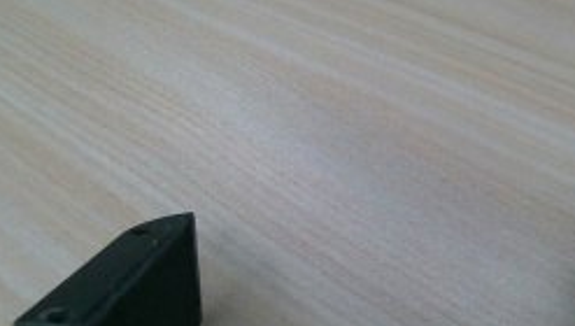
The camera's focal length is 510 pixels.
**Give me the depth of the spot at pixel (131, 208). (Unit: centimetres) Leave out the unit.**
12.1

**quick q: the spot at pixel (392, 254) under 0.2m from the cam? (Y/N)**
Y.

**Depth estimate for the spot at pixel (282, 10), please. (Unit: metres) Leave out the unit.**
0.151

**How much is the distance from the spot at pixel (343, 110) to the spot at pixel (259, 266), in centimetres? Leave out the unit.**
4.5

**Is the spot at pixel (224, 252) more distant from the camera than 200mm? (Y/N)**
N.

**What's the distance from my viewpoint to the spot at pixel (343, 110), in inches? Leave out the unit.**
5.1

